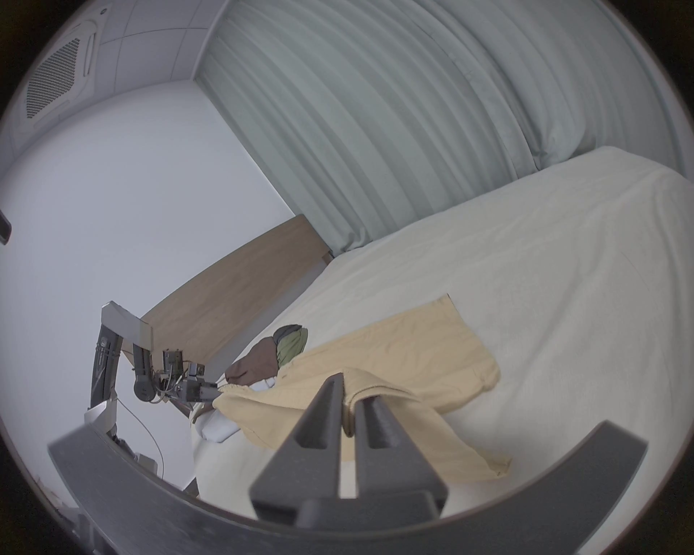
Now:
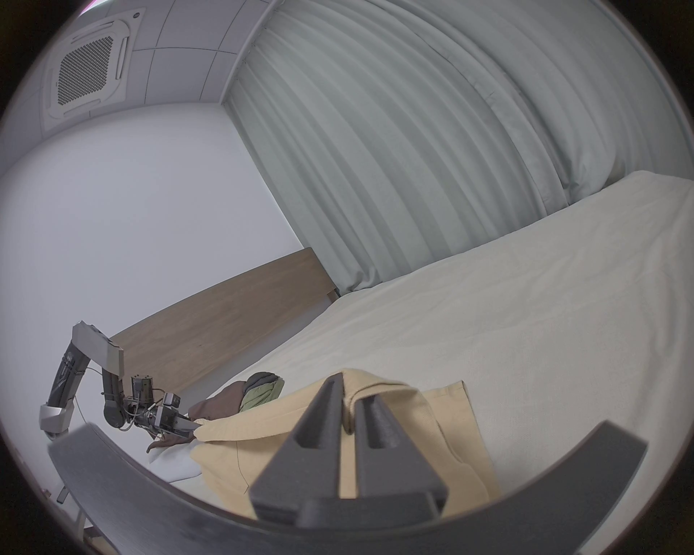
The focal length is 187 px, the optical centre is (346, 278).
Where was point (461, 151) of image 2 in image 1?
[441, 121]
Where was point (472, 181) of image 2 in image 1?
[451, 149]
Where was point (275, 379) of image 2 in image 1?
[300, 328]
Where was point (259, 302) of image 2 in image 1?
[263, 270]
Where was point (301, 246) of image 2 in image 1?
[293, 214]
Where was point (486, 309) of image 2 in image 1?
[461, 252]
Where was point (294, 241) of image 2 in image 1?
[285, 209]
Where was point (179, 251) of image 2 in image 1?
[179, 233]
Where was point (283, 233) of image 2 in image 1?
[273, 203]
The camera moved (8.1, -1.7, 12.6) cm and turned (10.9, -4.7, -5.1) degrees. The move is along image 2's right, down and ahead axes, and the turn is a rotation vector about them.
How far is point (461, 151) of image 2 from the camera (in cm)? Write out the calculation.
Match in image 1: (441, 121)
Lens distortion: too large to triangulate
Estimated depth ≈ 67.8 cm
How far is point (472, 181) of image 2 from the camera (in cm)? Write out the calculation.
Match in image 1: (451, 149)
Lens distortion: too large to triangulate
Estimated depth ≈ 70.6 cm
